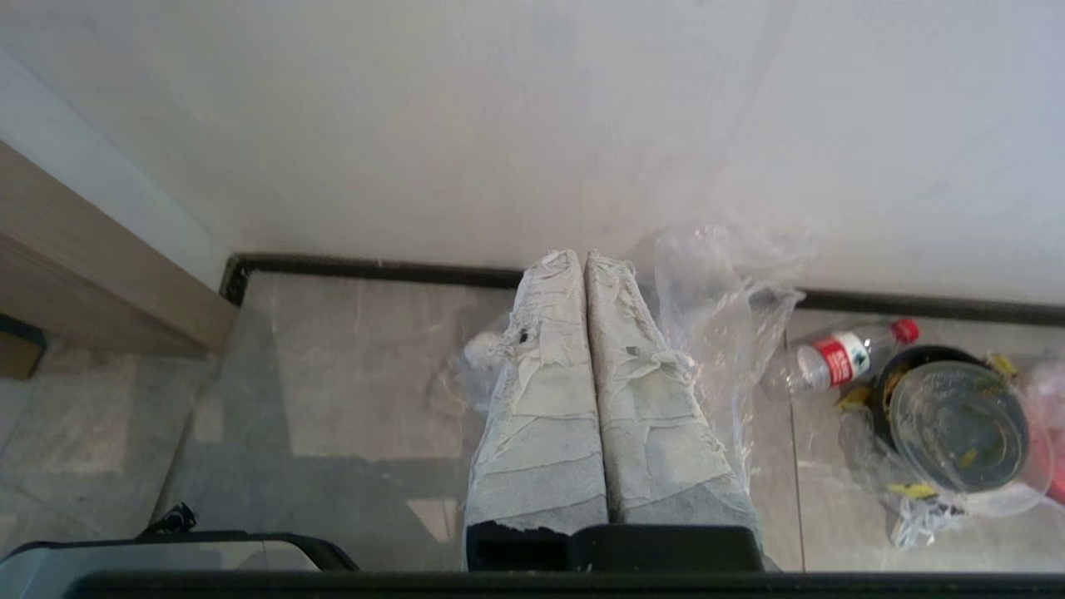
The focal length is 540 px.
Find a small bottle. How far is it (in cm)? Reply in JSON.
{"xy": [826, 363], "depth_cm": 68.2}
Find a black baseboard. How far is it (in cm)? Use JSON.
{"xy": [1015, 313], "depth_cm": 73.5}
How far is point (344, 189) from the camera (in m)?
0.63
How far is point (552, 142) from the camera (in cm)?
51.5
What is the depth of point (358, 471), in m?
0.71
